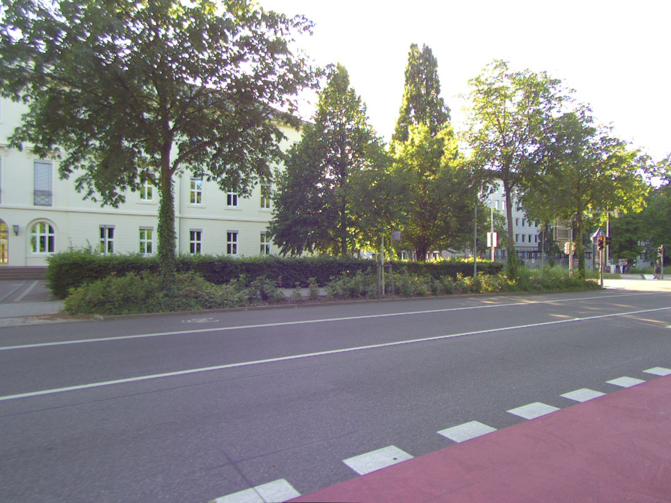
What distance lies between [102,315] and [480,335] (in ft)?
29.9

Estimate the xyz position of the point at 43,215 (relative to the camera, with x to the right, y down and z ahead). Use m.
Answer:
(-19.74, -2.37, 26.95)

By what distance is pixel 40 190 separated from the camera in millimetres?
26838

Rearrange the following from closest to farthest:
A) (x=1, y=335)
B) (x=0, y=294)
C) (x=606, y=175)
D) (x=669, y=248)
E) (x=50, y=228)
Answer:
(x=1, y=335) < (x=0, y=294) < (x=606, y=175) < (x=50, y=228) < (x=669, y=248)

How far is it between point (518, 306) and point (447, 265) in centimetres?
1432

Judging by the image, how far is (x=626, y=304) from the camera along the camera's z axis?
1373 centimetres

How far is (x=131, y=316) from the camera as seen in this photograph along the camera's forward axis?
10351mm

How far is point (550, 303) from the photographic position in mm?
13838

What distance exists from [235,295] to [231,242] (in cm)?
2220

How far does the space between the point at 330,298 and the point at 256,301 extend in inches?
107

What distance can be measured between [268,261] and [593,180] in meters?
17.2

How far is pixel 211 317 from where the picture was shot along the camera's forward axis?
33.4 feet

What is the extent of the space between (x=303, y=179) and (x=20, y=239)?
62.8ft

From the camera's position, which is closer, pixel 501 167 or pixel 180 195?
pixel 501 167

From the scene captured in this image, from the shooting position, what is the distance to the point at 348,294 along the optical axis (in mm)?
15926

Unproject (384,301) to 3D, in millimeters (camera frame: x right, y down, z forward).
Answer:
(1746, 1705, 14863)

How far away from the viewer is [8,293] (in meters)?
15.7

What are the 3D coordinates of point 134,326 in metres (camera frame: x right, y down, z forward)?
(-4.34, 1.55, 8.69)

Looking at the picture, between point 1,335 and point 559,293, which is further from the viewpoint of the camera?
point 559,293

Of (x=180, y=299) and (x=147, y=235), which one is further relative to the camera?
(x=147, y=235)

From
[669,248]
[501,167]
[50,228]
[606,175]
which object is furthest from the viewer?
[669,248]

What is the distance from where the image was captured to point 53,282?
15030 mm

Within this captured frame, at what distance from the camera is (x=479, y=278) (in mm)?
19807
